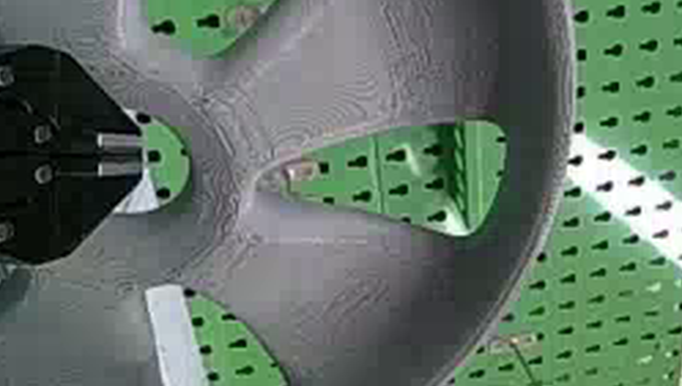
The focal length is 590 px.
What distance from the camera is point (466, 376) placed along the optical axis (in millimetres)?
944

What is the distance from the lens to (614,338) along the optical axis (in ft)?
3.12

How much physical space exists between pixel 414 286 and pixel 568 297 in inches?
29.29

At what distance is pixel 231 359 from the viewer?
86.9 cm

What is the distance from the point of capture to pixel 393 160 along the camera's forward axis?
763 mm

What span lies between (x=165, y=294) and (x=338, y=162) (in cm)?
26.0

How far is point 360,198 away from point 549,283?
13.00 inches

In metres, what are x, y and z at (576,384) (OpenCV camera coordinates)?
(0.395, 0.320, 0.986)

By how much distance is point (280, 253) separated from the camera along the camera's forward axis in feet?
0.79

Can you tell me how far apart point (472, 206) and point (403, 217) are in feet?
0.36

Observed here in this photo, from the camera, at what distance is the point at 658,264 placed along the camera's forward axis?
0.90 m

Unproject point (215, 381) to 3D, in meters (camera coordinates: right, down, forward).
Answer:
(-0.179, 0.270, 0.882)

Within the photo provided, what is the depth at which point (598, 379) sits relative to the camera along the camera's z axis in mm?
988

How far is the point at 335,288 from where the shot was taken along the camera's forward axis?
24.5cm

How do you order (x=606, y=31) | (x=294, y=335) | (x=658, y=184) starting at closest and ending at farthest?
(x=294, y=335) → (x=606, y=31) → (x=658, y=184)

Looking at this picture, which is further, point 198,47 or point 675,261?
point 675,261

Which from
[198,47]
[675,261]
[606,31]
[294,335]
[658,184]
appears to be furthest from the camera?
[675,261]

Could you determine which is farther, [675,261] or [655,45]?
[675,261]

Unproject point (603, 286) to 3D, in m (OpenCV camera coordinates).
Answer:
(0.407, 0.144, 0.900)

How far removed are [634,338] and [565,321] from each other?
13.9 centimetres

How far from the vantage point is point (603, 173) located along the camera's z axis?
2.657 feet

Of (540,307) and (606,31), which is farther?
(540,307)
